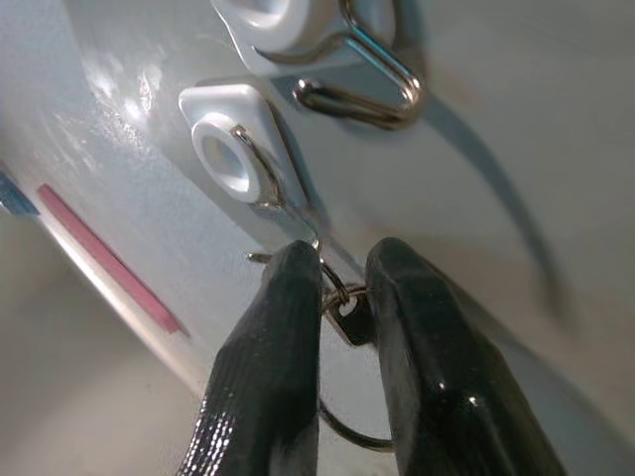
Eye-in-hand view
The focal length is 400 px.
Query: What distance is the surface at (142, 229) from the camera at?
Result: 327 mm
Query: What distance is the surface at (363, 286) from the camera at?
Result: 132 mm
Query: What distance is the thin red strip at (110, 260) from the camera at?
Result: 530 mm
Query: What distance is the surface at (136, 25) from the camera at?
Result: 129 mm
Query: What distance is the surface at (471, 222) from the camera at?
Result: 85 mm
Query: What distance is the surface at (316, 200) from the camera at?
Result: 123 mm
